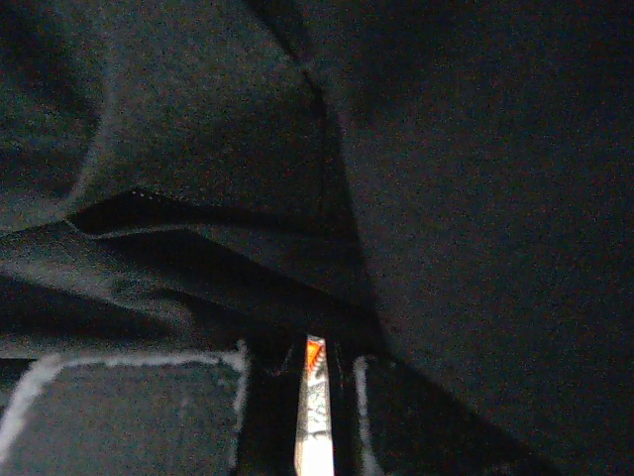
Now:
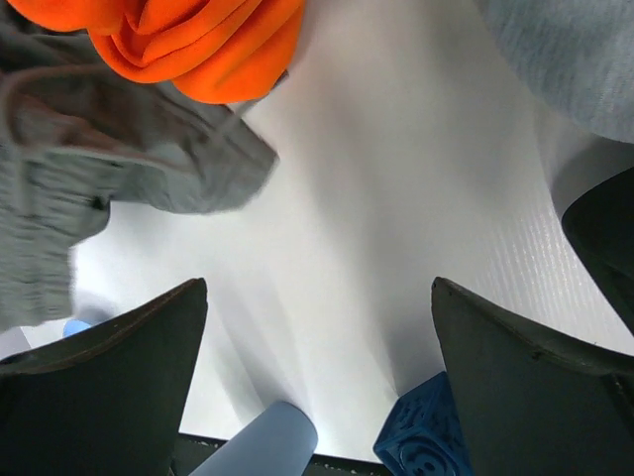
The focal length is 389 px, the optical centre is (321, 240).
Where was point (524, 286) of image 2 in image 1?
out of view
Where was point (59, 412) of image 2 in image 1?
on the gripper
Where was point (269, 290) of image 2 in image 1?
out of view
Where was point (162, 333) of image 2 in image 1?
on the gripper
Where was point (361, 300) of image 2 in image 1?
out of view
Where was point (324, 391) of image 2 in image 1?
out of view
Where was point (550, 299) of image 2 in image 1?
out of view
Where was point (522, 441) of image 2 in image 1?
on the gripper
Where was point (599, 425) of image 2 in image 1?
on the gripper
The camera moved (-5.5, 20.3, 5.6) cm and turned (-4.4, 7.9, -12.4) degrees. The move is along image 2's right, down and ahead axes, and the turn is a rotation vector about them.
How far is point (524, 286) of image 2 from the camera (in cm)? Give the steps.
Match in image 1: out of view, so can't triangulate
Estimated depth ≈ 22.8 cm
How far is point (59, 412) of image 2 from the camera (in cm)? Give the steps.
Match in image 1: it moves with the camera, so can't triangulate
Estimated depth ≈ 6.5 cm
